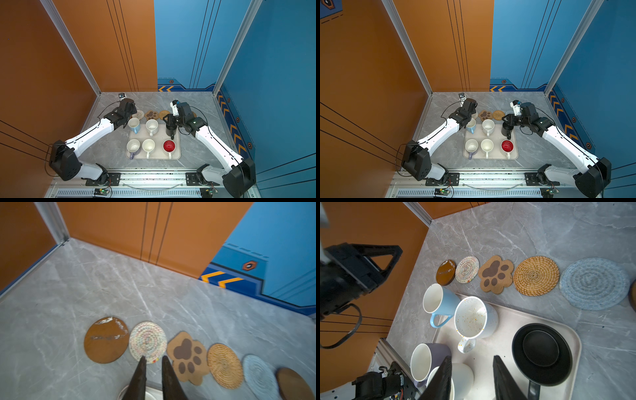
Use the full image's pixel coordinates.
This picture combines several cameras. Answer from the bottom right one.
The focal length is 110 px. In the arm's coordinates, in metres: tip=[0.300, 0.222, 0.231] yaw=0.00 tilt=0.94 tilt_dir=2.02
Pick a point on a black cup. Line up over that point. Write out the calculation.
Black cup: at (541, 352)
Where the gripper would land: (518, 347)
Gap right in the picture ≈ 0.048 m
Gap up in the picture ≈ -0.009 m
Picture right, in the arm's axes = (cos(yaw), sin(yaw)) = (cos(0.00), sin(0.00)) = (1.000, 0.000)
Picture up, in the arm's axes = (-sin(yaw), cos(yaw)) = (0.000, 1.000)
Move = gap right × picture right + gap up × picture up = 0.048 × (1.000, 0.000) + (-0.009) × (0.000, 1.000) = (0.048, -0.009) m
New position = tip + move = (0.300, 0.222) + (0.048, -0.009) = (0.348, 0.213) m
Length of the move = √(0.048² + (-0.009)²) = 0.049 m
Lined up before the move (within 0.02 m)? 0.049 ≥ 0.02, so no
